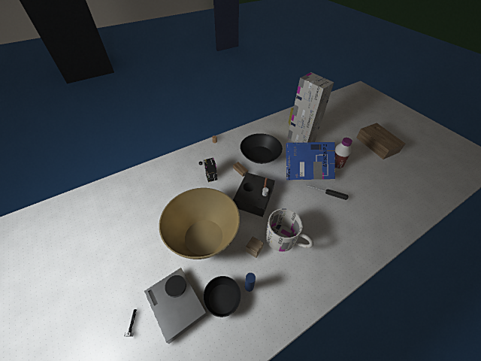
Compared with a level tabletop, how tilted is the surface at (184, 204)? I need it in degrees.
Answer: 66°
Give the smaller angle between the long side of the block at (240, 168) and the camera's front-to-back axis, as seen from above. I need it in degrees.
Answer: 41°
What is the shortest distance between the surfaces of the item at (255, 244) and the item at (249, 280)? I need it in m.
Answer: 0.07 meters
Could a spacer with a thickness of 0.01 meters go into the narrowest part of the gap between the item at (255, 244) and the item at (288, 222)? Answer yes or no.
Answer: Yes
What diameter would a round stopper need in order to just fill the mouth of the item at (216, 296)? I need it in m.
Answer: 0.09 meters
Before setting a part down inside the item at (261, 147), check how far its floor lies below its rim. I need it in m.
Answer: 0.04 meters
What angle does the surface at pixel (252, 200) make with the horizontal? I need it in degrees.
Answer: 1°
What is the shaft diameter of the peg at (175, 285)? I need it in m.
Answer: 0.05 meters
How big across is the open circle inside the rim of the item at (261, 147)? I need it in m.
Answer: 0.15 meters
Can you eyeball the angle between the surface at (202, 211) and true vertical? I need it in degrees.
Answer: 30°
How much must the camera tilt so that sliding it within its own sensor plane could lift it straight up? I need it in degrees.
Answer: 50°
